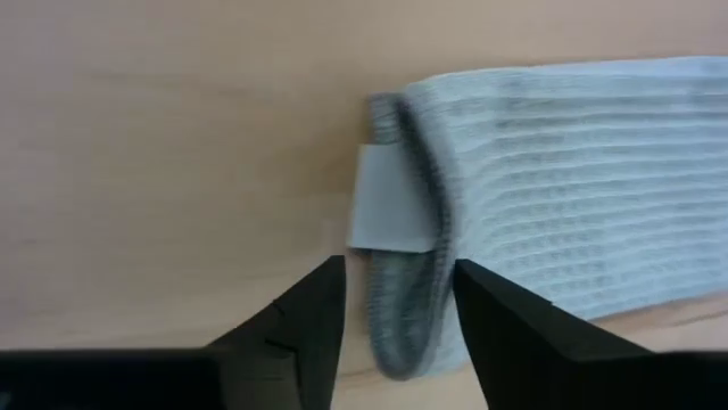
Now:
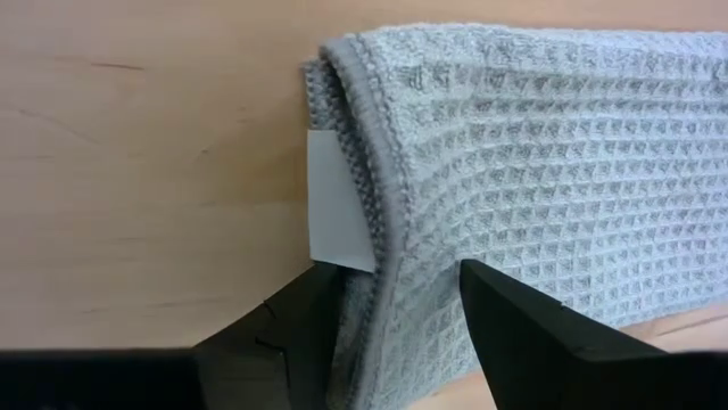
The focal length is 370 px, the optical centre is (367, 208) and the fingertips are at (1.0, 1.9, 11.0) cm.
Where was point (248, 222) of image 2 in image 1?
[315, 208]
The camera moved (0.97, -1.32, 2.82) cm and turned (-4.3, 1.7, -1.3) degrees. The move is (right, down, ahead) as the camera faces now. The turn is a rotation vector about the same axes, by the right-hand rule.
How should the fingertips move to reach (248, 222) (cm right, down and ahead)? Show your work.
Same point in image 1: (315, 208)
Lens distortion: small
Corrected for the turn = (315, 208) rotated by (4.3, -1.7, 1.3) degrees = (304, 179)
Parallax in x = 304 - 248 = 56 px
Pixels from centre = 304 - 367 = -63 px
Depth = (focal length * move right - pixels from centre * move ahead) / parallax = (370 * 0.97 - (-63) * 2.82) / 56 = (358.9 - (-177.66)) / 56 = 536.56 / 56 = 9.6 cm
Right of the camera = (x - centre x) * depth / focal length = (248 - 367) * 9.6 / 370 = -3.1 cm
Down from the camera = (y - centre y) * depth / focal length = (222 - 208) * 9.6 / 370 = 0.4 cm
Offset = (right, down, depth) - fingertips = (-3.1, 0.4, 9.6) - (1.0, 1.9, 11.0) = (-4.1, -1.5, -1.4) cm
Would the fingertips close on that exact spot? no
